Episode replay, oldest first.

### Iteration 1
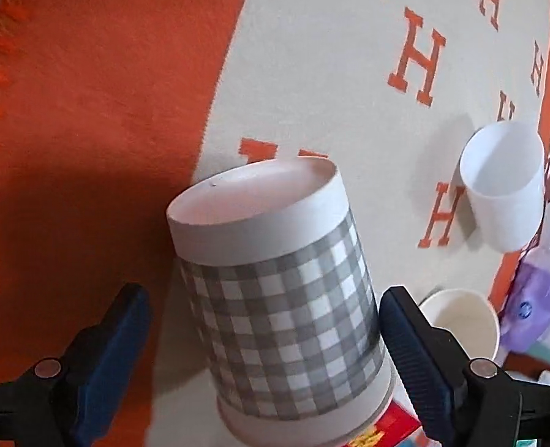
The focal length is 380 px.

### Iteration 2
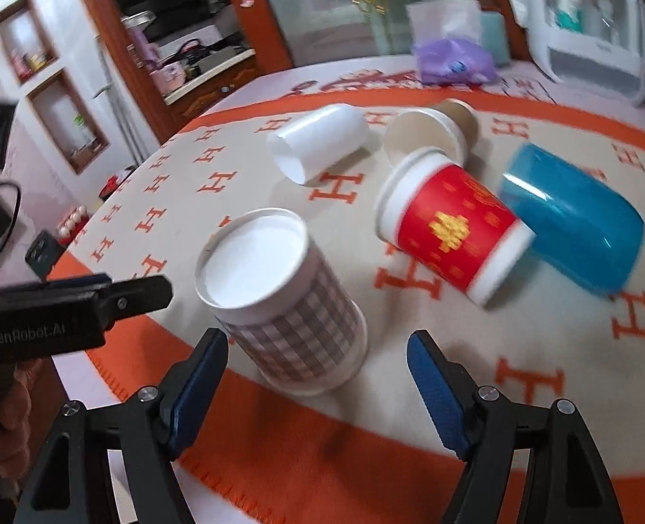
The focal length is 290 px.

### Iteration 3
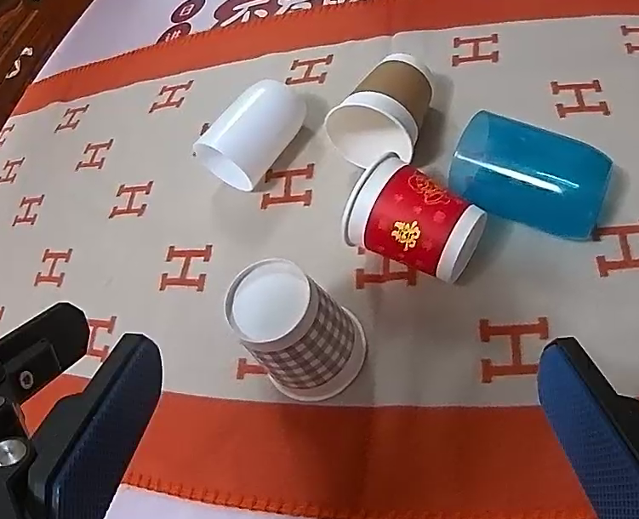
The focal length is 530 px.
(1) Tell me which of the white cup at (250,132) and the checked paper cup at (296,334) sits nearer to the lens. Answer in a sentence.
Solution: Between the white cup at (250,132) and the checked paper cup at (296,334), the one closer to the camera is the checked paper cup.
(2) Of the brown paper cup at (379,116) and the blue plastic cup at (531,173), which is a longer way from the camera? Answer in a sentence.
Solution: Comparing the brown paper cup at (379,116) with the blue plastic cup at (531,173), the object at greater depth is the brown paper cup.
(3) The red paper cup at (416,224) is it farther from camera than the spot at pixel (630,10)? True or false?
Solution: false
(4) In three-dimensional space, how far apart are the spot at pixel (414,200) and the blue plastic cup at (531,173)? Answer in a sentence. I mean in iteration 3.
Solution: The direct distance between the spot at pixel (414,200) and the blue plastic cup at (531,173) works out to 82 millimeters.
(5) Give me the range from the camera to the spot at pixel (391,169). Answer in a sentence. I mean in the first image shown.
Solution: Measured from the camera, the spot at pixel (391,169) is 192 millimeters away.
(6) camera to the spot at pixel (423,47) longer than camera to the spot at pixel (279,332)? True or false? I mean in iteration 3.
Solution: true
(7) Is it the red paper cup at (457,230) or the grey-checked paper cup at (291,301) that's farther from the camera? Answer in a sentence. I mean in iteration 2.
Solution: Seen from the camera, of the red paper cup at (457,230) and the grey-checked paper cup at (291,301) the further one is the red paper cup.
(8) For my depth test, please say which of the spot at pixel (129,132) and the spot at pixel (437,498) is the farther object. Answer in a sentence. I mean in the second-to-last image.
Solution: Of the pair the spot at pixel (129,132) and the spot at pixel (437,498), the one farther out is the spot at pixel (129,132).
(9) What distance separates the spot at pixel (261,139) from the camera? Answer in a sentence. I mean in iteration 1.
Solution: The spot at pixel (261,139) lies at roughly 142 millimeters from the camera.
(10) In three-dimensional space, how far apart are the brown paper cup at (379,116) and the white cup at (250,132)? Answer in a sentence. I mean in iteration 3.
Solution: The estimated distance from the white cup at (250,132) to the brown paper cup at (379,116) is 118 millimeters.
